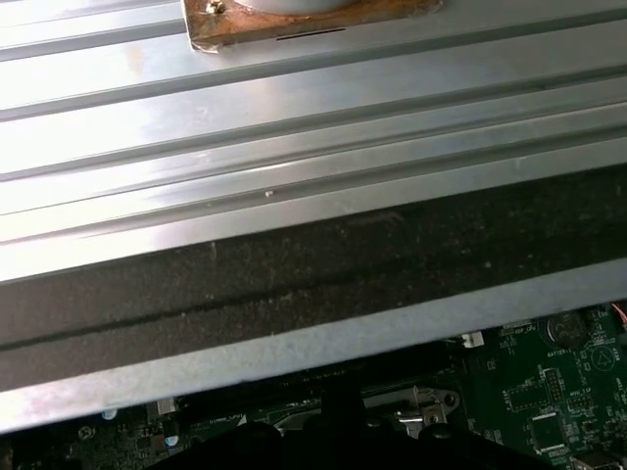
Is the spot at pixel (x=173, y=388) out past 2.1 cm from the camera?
yes
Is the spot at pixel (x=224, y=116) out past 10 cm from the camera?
yes
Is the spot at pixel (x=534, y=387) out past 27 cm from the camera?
no
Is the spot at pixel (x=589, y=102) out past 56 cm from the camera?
no
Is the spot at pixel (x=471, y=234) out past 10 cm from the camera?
no
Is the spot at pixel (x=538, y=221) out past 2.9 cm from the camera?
yes
